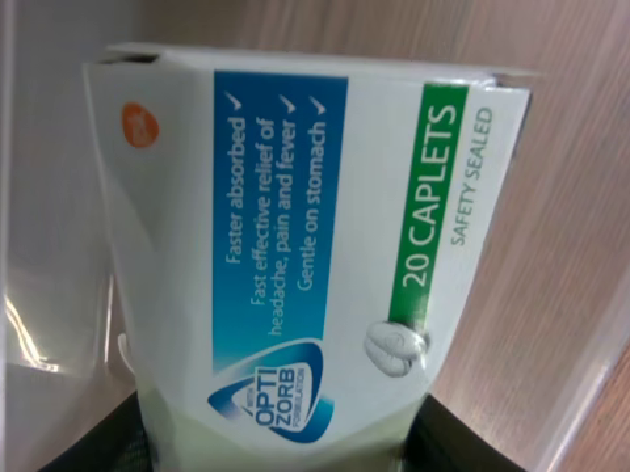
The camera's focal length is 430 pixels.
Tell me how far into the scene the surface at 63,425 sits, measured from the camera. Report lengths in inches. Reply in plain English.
About 7.8 inches.
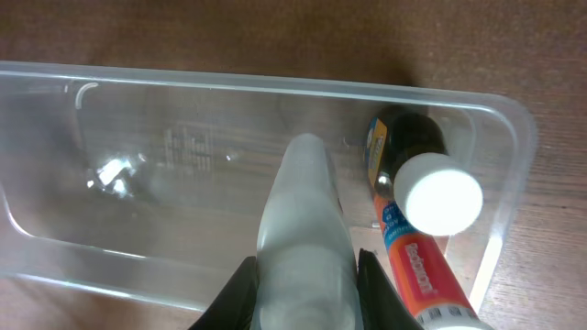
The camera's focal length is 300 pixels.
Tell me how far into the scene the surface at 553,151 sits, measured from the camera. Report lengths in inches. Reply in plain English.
About 8.2 inches.
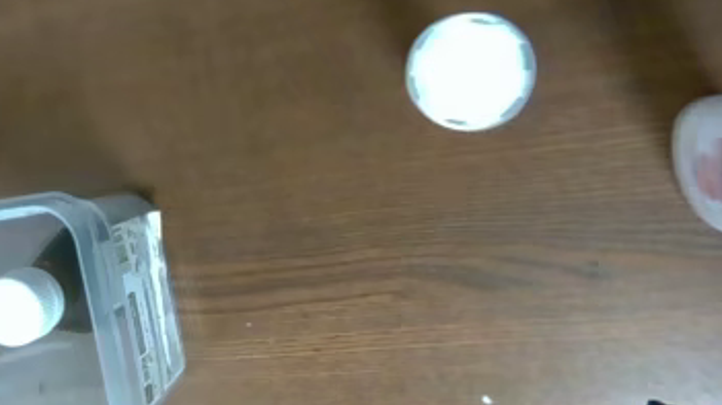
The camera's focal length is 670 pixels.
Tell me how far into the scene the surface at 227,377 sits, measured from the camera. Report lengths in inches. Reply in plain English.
About 14.7 inches.
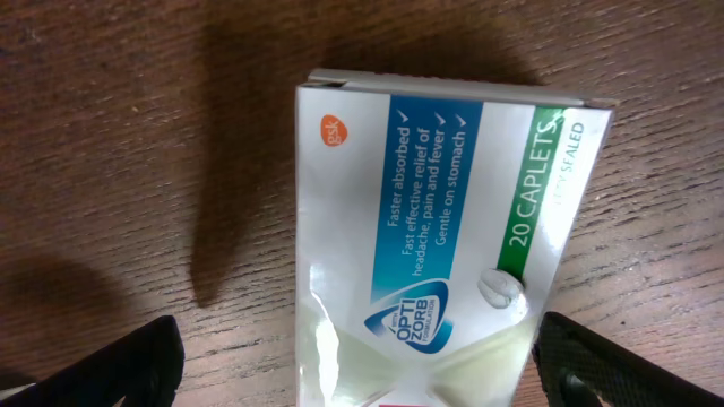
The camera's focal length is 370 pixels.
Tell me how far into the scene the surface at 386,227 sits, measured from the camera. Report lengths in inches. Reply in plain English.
About 2.6 inches.
